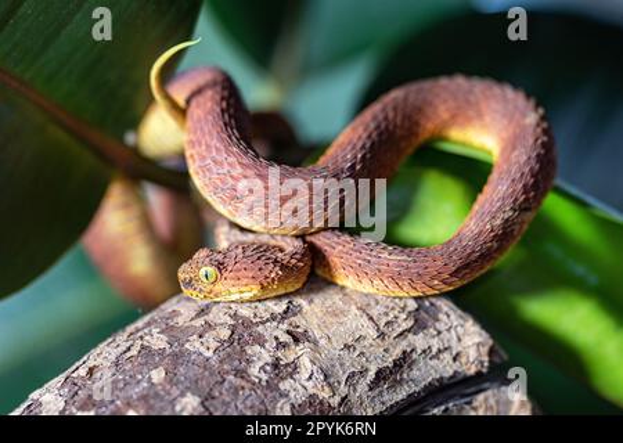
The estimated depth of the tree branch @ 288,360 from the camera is 31.3 cm.
